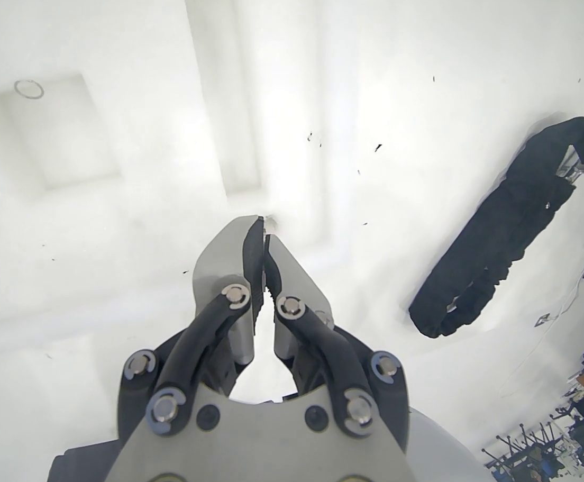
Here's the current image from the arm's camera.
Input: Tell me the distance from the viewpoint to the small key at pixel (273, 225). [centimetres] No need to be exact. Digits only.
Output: 19
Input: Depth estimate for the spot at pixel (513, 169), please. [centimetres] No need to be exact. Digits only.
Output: 24
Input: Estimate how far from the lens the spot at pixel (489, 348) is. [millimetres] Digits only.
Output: 2075
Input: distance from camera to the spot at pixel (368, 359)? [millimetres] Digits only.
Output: 78
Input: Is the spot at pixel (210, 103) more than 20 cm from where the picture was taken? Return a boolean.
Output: False
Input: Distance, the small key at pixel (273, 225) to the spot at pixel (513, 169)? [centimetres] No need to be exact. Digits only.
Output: 23
